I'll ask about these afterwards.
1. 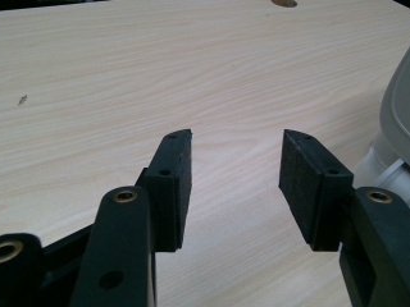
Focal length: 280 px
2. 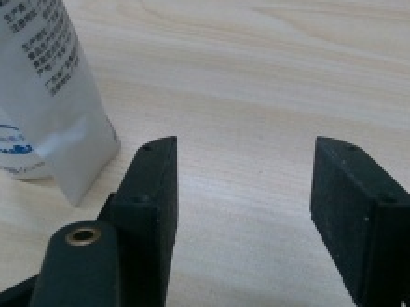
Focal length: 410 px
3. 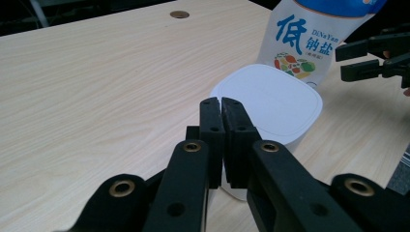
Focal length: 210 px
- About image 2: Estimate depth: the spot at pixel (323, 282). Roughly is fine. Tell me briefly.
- 13 cm from the camera.
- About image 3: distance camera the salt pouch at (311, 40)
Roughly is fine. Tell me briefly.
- Approximately 26 cm.
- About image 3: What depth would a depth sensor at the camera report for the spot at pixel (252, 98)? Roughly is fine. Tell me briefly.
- It's roughly 16 cm from the lens.
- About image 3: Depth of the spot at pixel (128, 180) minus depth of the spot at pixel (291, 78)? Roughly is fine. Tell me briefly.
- About -12 cm.
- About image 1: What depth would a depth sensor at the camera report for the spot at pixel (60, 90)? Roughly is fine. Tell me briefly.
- Close to 30 cm.
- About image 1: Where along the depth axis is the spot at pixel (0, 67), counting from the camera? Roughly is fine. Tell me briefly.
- Approximately 32 cm.
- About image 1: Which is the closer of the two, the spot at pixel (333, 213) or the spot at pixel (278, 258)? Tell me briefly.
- The spot at pixel (333, 213) sits closer.
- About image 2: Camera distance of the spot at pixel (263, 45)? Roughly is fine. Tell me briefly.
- The camera is 20 cm from the spot at pixel (263, 45).
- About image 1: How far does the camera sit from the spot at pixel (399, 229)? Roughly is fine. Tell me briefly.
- 6 cm or so.
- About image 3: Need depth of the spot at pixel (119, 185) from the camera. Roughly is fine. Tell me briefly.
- Depth: 6 cm.
